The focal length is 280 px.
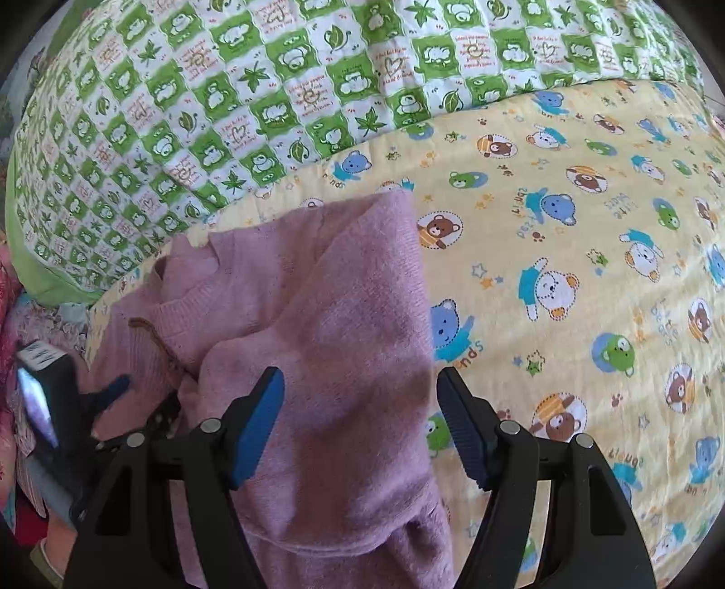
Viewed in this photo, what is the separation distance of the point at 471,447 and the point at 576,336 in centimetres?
8.8

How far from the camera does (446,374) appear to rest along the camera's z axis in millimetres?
101

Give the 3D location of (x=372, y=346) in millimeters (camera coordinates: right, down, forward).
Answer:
(6, 22, 132)

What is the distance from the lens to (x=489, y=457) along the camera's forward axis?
0.209 feet

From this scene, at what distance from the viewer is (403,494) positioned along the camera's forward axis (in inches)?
3.95

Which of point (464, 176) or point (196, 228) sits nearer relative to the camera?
point (464, 176)

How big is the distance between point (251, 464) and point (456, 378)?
7.9cm

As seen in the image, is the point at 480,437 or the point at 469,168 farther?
the point at 469,168

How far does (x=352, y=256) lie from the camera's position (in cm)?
14.8

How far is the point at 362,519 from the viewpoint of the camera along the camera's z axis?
0.315 feet

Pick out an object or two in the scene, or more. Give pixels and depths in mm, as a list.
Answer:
- yellow bear-print sheet [567, 253]: 121 mm

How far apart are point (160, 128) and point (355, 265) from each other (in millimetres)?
255

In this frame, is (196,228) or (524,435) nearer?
(524,435)

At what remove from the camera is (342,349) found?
13.7 centimetres

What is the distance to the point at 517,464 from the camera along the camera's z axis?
2.19 inches

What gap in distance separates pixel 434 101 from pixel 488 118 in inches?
1.96

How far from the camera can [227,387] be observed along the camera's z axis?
0.144m

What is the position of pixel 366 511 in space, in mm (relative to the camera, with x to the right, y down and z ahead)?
(3, 93, 97)
